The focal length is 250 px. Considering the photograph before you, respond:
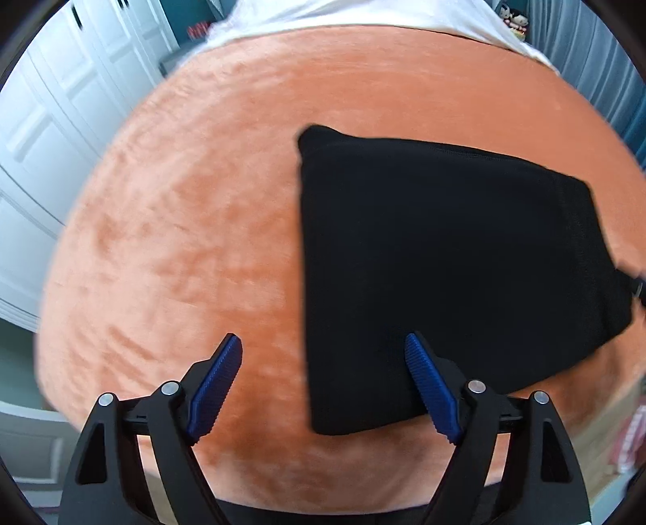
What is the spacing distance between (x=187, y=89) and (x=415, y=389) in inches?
27.80

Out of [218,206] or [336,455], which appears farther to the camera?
[218,206]

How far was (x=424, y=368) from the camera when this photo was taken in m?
0.088

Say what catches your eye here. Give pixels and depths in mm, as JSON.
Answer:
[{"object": "orange bed cover", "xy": [194, 226], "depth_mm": 230}]

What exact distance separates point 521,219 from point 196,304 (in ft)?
0.878

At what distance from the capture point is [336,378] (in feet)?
0.370

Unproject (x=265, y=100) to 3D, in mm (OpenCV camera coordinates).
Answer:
(-95, -275, 326)

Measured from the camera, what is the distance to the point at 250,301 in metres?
0.187

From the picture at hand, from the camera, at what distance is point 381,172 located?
0.163 metres

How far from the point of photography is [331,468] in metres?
0.133

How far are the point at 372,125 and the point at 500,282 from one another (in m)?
0.238

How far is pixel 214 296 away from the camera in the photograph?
0.632 feet

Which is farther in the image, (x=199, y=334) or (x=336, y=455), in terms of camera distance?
(x=199, y=334)

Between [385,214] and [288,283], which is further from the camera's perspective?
[288,283]

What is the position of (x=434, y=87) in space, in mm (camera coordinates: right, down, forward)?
(185, -310, 308)

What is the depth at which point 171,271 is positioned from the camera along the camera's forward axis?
8.25 inches

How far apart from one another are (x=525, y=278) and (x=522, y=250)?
2.0cm

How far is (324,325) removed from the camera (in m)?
0.128
